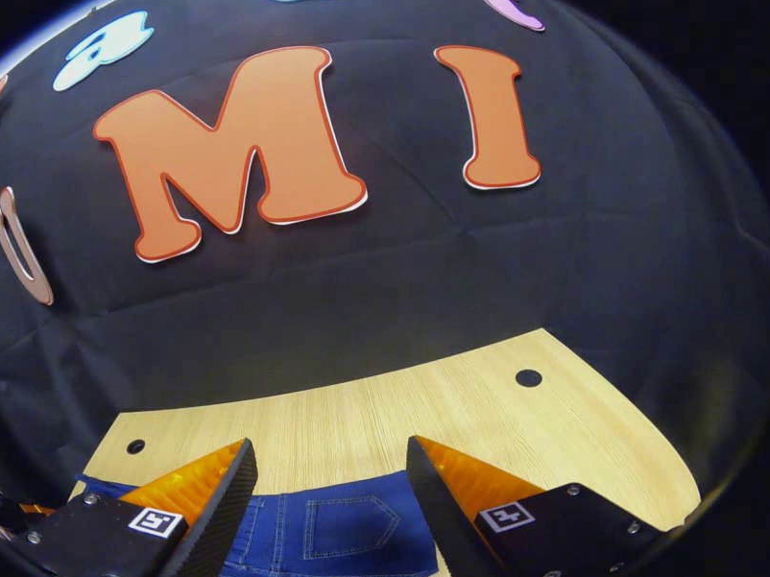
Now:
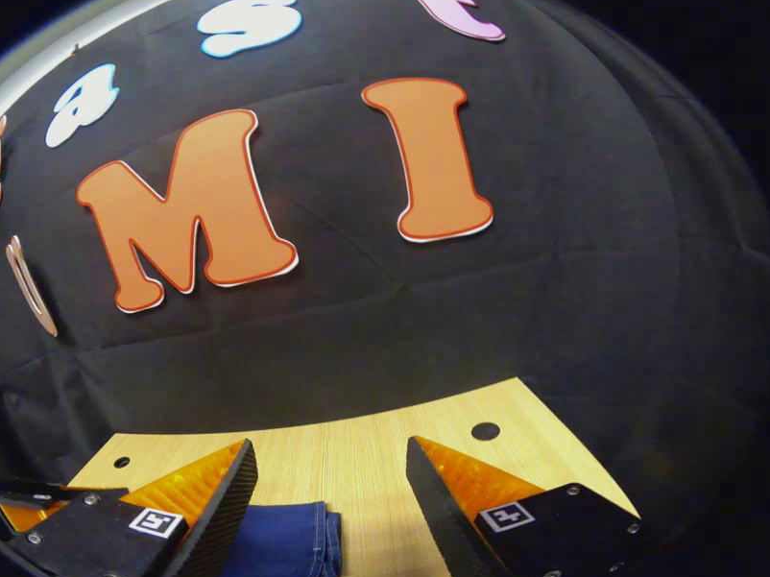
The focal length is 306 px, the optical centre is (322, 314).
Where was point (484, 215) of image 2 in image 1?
[534, 172]
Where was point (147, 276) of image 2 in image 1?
[181, 216]
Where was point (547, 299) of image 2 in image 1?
[574, 255]
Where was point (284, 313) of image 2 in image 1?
[344, 256]
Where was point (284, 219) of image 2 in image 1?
[354, 154]
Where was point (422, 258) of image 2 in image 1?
[481, 205]
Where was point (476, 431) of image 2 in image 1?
[520, 378]
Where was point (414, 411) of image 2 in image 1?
[454, 362]
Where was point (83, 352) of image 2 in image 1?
[85, 320]
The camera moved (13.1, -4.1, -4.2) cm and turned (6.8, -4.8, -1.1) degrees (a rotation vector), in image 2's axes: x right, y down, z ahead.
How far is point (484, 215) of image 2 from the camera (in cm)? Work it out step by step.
Match in image 1: (534, 172)
Lens distortion: too large to triangulate
Depth by eye ≈ 40.7 cm
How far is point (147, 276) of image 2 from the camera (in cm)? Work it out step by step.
Match in image 1: (181, 216)
Lens distortion: too large to triangulate
Depth by eye ≈ 45.0 cm
